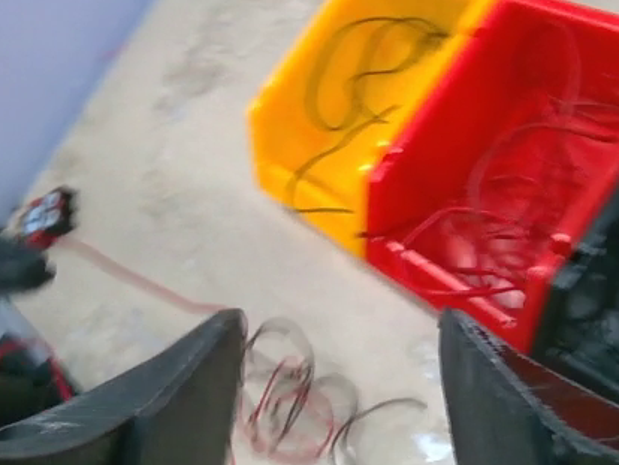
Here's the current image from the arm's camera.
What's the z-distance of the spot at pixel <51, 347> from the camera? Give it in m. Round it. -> about 0.56 m
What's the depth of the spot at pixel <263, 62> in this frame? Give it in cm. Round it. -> about 55 cm
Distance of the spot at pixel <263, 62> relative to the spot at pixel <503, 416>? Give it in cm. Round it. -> about 51 cm
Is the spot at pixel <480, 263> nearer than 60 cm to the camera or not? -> yes
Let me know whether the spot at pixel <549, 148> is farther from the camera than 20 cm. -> yes
